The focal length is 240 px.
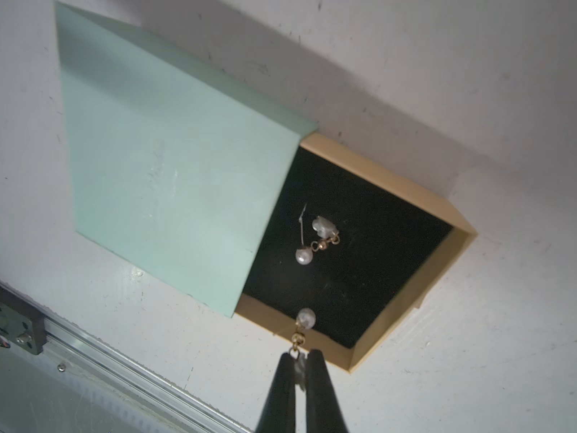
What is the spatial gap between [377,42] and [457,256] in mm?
83

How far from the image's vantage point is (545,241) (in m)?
0.109

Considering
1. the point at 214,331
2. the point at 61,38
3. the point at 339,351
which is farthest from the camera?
the point at 214,331

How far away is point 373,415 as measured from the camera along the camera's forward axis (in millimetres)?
176

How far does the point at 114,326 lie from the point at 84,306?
3.2cm

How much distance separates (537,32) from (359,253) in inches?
3.77

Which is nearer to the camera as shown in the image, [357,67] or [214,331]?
[357,67]

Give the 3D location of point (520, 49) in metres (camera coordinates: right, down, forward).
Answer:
(0.078, -0.053, 0.087)

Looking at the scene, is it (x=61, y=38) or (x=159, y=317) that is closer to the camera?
(x=61, y=38)

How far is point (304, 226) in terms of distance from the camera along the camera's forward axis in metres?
0.126

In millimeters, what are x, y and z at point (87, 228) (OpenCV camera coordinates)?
(-104, 6, 119)

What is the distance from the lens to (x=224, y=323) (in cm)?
17.3

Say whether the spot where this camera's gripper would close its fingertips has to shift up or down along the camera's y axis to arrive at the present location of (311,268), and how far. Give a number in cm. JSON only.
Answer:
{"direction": "up", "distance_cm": 2.6}

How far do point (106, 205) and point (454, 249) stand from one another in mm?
156

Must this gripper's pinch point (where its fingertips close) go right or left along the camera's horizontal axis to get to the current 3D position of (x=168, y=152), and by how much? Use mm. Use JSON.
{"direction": "left", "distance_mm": 47}

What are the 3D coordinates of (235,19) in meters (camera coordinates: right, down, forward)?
(-0.022, -0.074, 0.099)

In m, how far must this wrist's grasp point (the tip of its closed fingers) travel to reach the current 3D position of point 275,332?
0.051

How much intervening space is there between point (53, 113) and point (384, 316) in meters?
0.215

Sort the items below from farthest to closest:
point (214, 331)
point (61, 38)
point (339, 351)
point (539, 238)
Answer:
point (214, 331) > point (339, 351) > point (539, 238) > point (61, 38)

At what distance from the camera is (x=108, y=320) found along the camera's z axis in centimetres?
20.7

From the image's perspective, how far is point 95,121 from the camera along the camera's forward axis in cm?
9.4

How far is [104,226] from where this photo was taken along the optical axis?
0.116m

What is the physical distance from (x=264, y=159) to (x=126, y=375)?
0.925ft

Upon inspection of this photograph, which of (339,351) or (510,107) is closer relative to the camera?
(510,107)

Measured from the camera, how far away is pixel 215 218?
0.100 meters

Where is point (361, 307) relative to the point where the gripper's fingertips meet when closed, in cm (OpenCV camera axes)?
(4.0, -0.6, 4.4)

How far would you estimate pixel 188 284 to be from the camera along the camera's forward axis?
11.9cm
